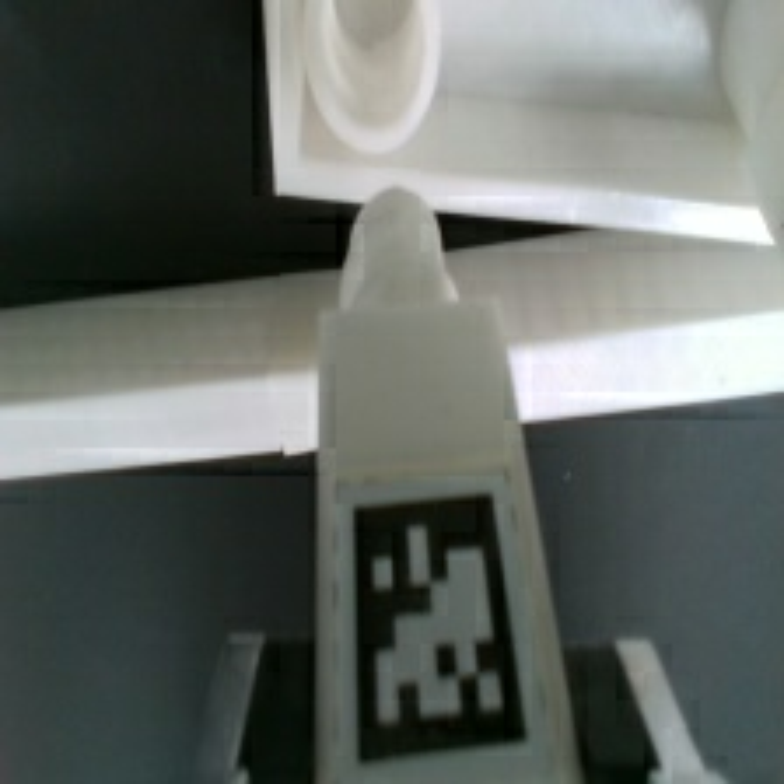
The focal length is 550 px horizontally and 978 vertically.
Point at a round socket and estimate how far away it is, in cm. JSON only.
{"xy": [362, 64], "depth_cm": 15.3}
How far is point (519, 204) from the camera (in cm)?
15.4
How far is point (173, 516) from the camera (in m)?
0.258
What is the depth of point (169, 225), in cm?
19.3
